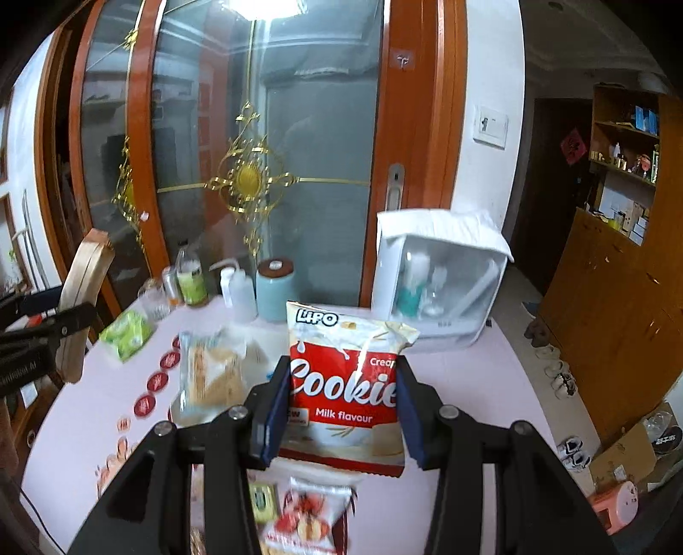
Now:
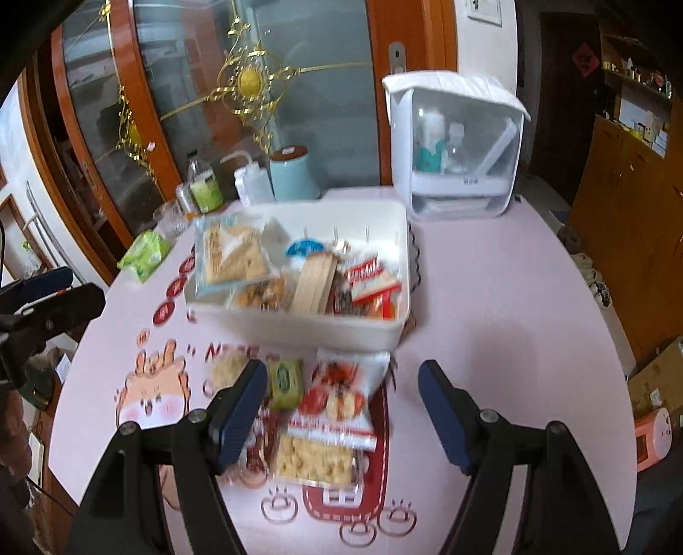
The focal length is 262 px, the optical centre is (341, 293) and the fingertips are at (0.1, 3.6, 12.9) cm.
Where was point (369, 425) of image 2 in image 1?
[331, 546]
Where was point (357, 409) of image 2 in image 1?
[322, 534]
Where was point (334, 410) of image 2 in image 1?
[304, 532]
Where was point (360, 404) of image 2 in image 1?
[325, 530]
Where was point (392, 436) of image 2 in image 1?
[350, 548]
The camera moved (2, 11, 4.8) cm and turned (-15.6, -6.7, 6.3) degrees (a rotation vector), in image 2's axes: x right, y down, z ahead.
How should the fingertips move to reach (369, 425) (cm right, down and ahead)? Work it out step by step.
Same point in image 1: (331, 546)
Lens distortion: too large to triangulate
Estimated depth ~ 22.8 cm
Right of the camera ~ 2.6 cm
Down from the camera ~ 12.7 cm
Offset = (right, down, depth) - fingertips = (2.6, 12.7, 22.8) - (0.1, 3.6, 12.9) = (2.5, 9.1, 9.9) cm
Between the fingers? no
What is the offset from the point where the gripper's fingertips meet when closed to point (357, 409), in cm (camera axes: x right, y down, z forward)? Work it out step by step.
Same point in image 1: (322, 534)
Lens distortion: too large to triangulate
Estimated depth ~ 23.9 cm
Right of the camera ~ 1.5 cm
Down from the camera ~ 11.3 cm
Offset = (right, down, depth) - fingertips = (1.5, 11.3, 23.9) - (0.1, 3.6, 12.9) = (1.4, 7.7, 11.0) cm
Between the fingers? no
